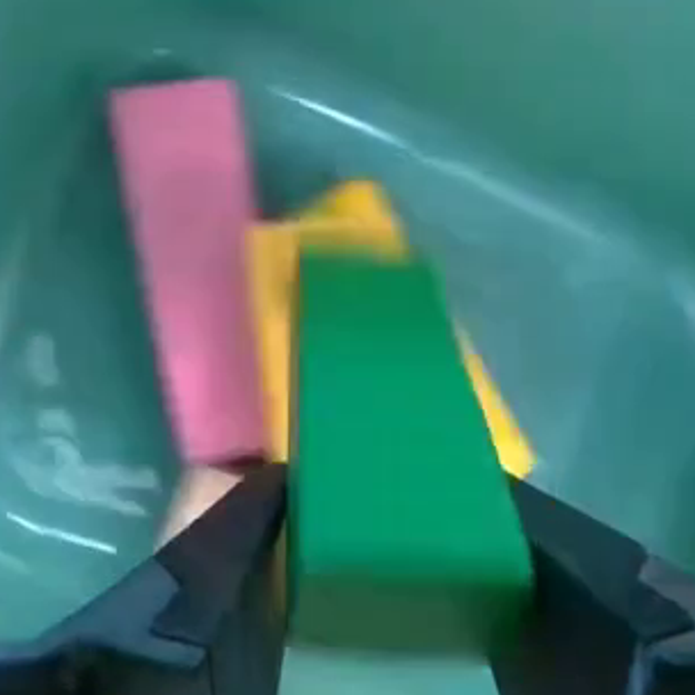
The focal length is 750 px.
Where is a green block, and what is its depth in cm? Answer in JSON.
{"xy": [408, 545], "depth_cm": 7.8}
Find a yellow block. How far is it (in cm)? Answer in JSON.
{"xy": [348, 222], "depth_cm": 14.9}
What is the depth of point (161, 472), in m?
0.162
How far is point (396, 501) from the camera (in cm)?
8.4
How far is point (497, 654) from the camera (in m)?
0.083
